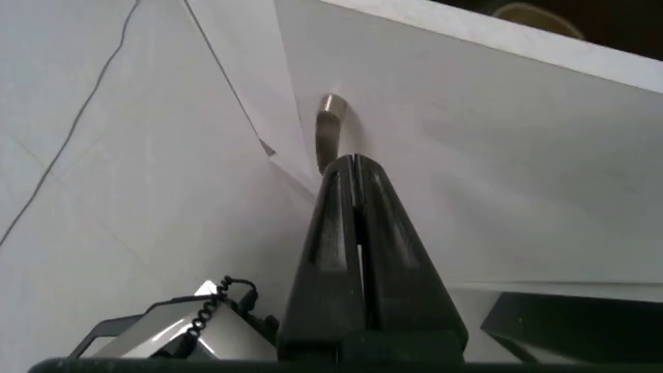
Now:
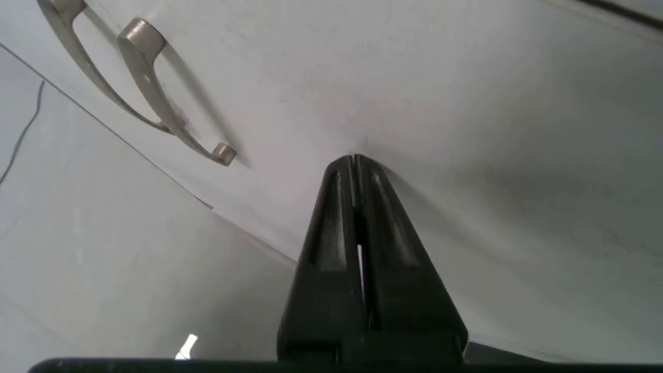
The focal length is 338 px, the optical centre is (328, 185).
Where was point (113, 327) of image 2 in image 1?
[170, 245]
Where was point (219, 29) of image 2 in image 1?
out of view
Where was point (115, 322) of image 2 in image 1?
[172, 241]
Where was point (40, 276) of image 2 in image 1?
[112, 190]
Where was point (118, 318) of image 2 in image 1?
[175, 238]
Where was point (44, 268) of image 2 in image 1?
[115, 185]
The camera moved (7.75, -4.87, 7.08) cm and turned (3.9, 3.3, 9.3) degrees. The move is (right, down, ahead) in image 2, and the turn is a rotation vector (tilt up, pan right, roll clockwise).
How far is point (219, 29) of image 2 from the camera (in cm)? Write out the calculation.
Same point in image 1: out of view, so can't triangulate
Estimated depth ≈ 16.5 cm
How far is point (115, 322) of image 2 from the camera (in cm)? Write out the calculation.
Same point in image 1: (172, 241)
Lens distortion: small
Without the rotation = (172, 241) rotated by (-3.9, -3.3, -9.3) degrees = (159, 294)
Shift in x = 159 − 115 = 44 px
Pixels from centre = 159 − 328 = -169 px
Depth = (focal length × move right − pixels from centre × move ahead) ÷ shift = (338 × 7.75 − (-169) × 7.08) ÷ 44 = (2619.5 − (-1196.52)) ÷ 44 = 3816.02 ÷ 44 = 86.7 cm
